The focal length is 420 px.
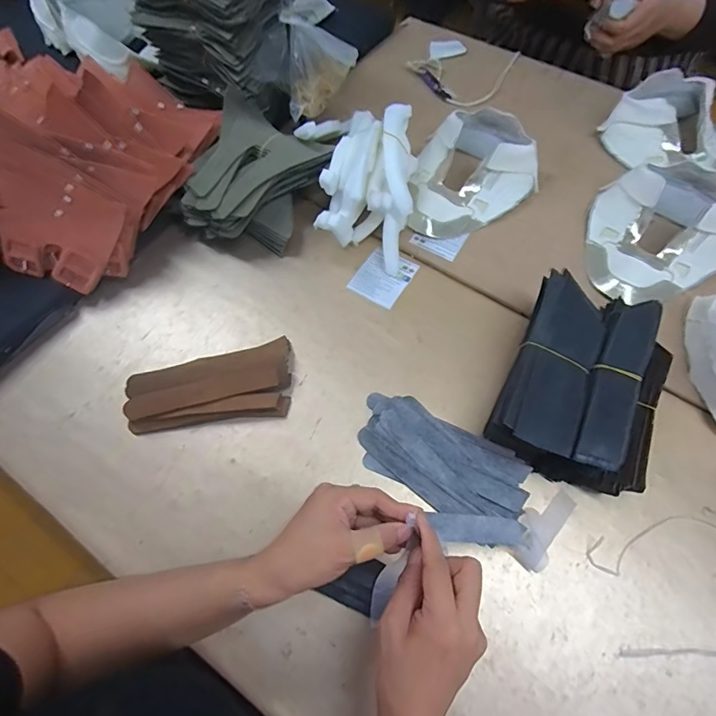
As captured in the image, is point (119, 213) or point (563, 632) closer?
point (563, 632)

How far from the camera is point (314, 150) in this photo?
610 mm

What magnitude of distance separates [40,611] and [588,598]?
487mm

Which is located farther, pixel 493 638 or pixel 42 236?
pixel 42 236

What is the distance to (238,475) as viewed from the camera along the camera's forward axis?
0.481 meters

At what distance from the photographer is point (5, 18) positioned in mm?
802

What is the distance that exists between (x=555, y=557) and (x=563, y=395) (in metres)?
0.171

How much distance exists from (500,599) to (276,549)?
25.2cm

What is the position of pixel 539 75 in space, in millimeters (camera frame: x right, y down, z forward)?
(331, -515, 770)

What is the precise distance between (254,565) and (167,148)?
0.542m

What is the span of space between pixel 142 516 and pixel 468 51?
0.943 meters

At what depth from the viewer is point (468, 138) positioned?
616 millimetres

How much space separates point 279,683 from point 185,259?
0.528 m

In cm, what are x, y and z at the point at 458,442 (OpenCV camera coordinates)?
(11.5, 9.6, 48.0)

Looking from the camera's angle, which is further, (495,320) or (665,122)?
(665,122)

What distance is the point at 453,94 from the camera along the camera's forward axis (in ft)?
2.455

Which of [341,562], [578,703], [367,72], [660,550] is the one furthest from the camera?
[367,72]

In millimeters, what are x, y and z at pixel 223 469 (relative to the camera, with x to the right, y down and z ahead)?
(-154, 128, 483)

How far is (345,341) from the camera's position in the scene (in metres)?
0.559

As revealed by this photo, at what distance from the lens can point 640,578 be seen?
43.0cm

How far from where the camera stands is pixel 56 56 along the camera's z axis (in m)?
0.767

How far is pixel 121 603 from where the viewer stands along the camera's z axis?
32.0cm

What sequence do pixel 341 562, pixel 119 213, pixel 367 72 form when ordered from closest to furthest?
pixel 341 562
pixel 119 213
pixel 367 72
